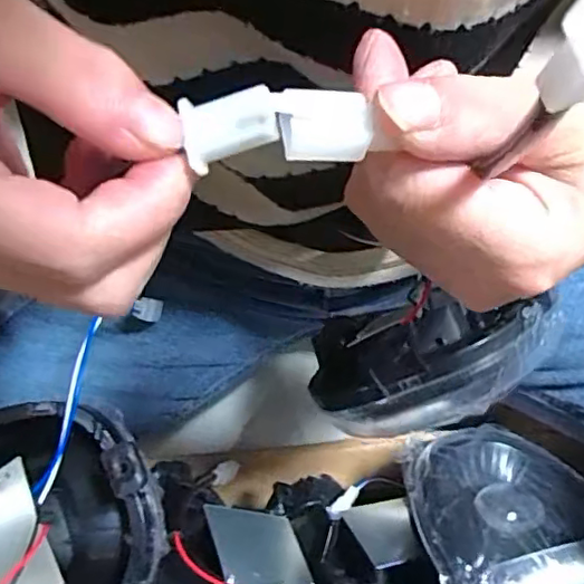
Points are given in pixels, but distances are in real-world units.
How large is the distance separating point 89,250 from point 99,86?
0.111 feet

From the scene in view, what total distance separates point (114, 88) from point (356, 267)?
0.219 meters

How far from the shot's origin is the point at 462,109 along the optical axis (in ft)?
0.455

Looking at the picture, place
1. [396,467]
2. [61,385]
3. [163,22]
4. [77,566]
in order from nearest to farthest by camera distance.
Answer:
[163,22], [77,566], [61,385], [396,467]

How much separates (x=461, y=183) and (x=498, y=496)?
30.8 cm

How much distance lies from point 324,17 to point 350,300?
21.8 cm

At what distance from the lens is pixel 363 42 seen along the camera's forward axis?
0.523 feet

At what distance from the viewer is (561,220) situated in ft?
0.495

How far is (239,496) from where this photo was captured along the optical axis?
0.464 meters

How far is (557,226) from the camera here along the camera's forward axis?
15.1 cm

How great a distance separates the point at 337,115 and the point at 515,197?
0.046m

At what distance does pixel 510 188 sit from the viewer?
0.151 meters

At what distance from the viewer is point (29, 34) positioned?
0.448 feet

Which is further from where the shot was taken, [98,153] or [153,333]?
[153,333]

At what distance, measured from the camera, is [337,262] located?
1.125 feet

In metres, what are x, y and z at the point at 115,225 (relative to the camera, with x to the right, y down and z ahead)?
(-0.036, -0.014, 0.135)

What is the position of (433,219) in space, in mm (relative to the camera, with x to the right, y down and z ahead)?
(33, -17, 151)

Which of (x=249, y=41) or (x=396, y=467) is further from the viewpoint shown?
(x=396, y=467)

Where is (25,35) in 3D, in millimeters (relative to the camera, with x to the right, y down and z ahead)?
(-54, -52, 136)

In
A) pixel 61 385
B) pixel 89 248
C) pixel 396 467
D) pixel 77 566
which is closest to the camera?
pixel 89 248

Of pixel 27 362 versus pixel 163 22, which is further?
pixel 27 362

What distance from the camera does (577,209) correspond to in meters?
0.151
